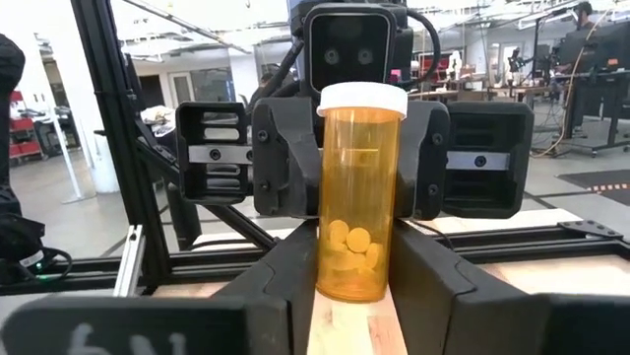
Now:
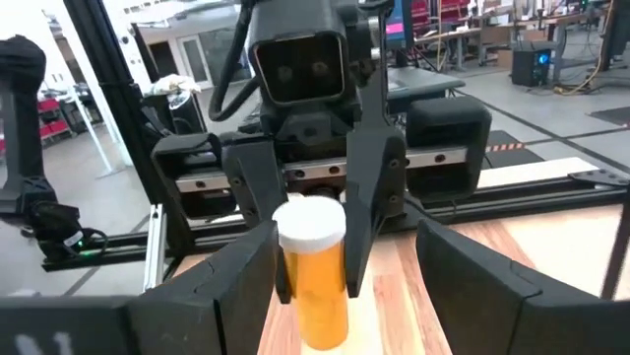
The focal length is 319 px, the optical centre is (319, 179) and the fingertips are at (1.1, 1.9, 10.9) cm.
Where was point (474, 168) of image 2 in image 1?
[519, 175]
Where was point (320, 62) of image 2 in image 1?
[366, 50]
